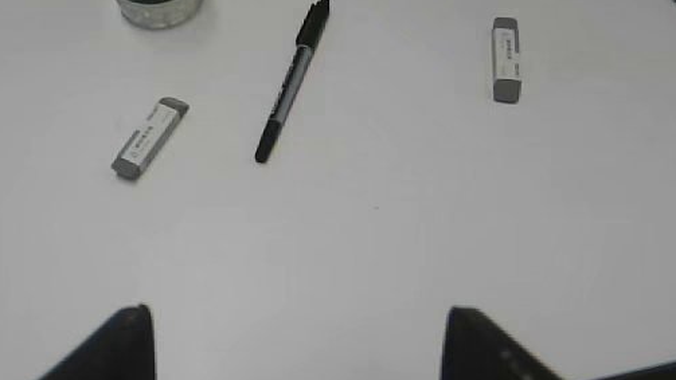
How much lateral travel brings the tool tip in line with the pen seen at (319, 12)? Something like 2.0 centimeters right.
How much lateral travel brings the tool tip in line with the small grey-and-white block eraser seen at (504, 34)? Something like 14.2 centimeters right.
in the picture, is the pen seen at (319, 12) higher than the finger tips Yes.
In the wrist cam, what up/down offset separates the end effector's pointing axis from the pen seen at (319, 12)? Moving 1.6 centimeters up aligns it.
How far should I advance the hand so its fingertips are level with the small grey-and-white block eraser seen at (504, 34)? I'd say 34.2 centimeters.
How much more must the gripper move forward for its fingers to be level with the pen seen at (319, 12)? Something like 35.9 centimeters.
